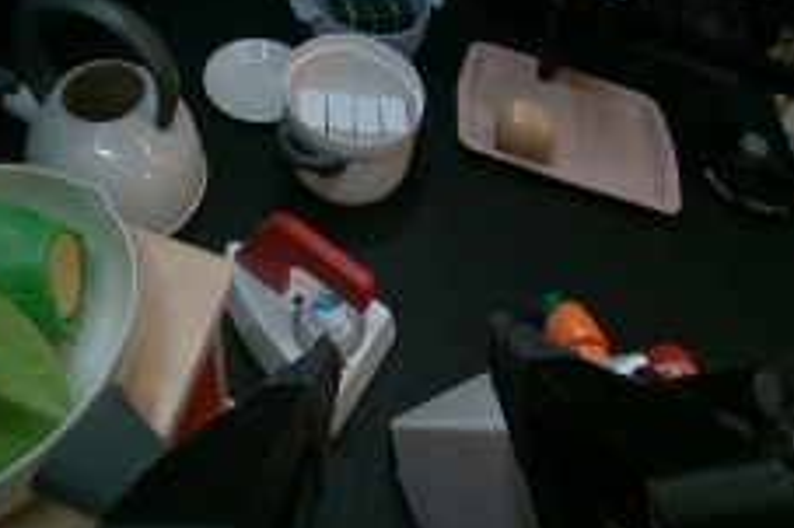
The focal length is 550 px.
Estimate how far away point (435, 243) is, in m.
0.437
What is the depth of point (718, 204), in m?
0.522
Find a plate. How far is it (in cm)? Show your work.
Location: (613, 138)
Edge pixels: (458, 91), (672, 158)
Size in the image = √((672 - 458)² + (158 - 91)²) = 224 px
Real size ≈ 21.6 cm
Distance = focal length × real size / size in the image = 550 × 21.6 / 224 = 53.0 cm
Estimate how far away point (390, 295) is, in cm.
40.3
